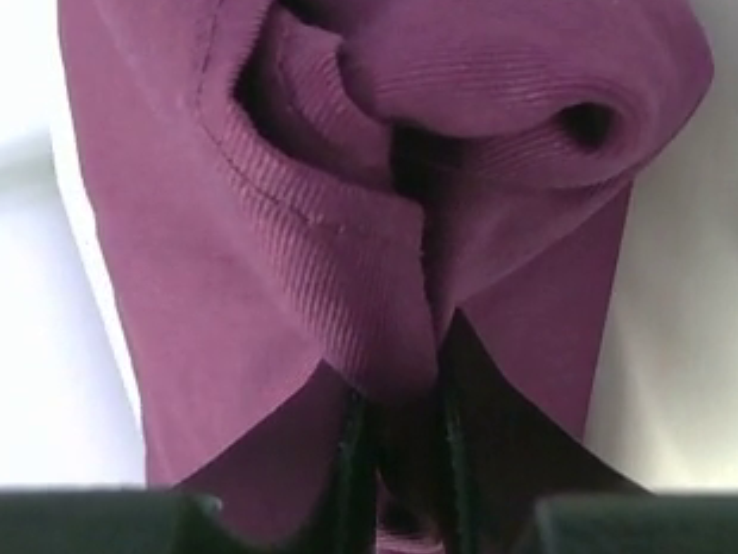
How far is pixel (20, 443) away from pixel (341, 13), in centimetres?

~84.7cm

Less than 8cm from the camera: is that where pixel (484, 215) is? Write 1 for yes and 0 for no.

0

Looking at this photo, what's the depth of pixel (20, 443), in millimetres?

Close to 888mm.

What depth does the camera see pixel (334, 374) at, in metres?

It's about 0.117m away.

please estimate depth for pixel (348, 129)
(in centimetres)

Pixel (348, 129) sits about 11.7cm away.

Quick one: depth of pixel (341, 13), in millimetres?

It's about 127mm away.

